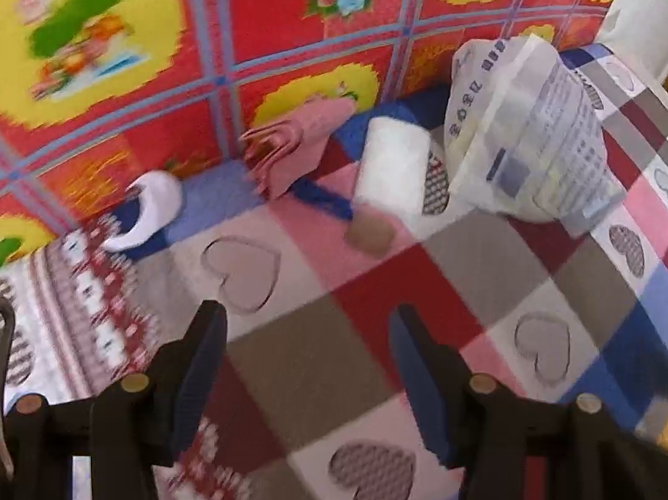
[request] Return the name of the smaller real object: the white tissue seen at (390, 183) or the printed white plastic bag seen at (523, 138).
[reply] the white tissue
[request] If the robot picked up the white tissue, which horizontal direction would it need to carry it to reach the printed white plastic bag seen at (523, 138)?
[reply] right
